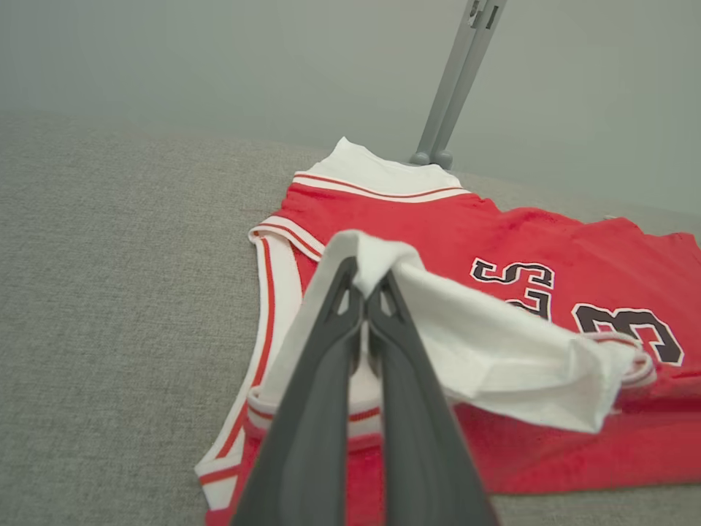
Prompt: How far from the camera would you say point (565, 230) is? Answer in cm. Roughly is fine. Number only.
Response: 30

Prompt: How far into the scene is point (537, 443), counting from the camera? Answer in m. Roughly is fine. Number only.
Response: 0.17

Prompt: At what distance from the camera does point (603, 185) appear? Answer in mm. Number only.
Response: 807

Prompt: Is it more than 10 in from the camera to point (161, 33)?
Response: Yep

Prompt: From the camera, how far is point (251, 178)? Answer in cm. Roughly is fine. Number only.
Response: 28

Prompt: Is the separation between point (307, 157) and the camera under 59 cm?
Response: Yep

